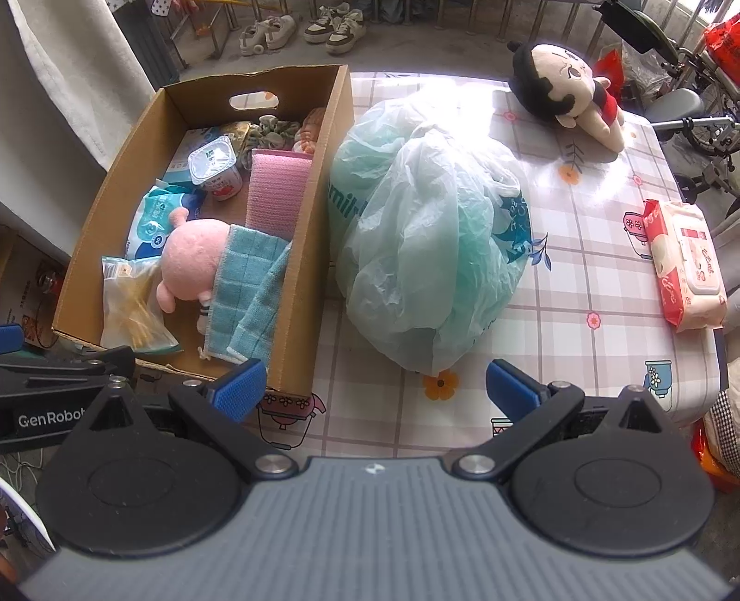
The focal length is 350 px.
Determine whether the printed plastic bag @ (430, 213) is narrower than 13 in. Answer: yes
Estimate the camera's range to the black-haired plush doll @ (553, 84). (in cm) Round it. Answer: about 38 cm
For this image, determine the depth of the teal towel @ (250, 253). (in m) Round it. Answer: about 0.36 m
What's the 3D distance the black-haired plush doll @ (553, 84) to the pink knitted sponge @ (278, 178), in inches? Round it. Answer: about 16 in
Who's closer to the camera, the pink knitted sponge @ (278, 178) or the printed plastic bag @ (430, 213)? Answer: the printed plastic bag
